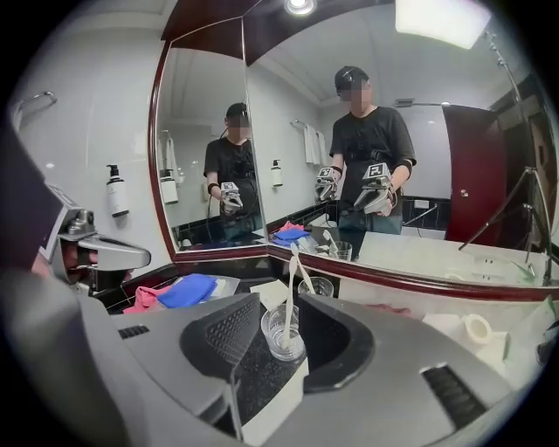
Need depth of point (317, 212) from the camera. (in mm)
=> 1401 mm.
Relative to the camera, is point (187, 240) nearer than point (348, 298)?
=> No.
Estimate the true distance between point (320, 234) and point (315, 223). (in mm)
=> 534 mm.
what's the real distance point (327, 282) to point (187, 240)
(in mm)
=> 1470 mm.
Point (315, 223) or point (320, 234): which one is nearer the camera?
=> Point (320, 234).
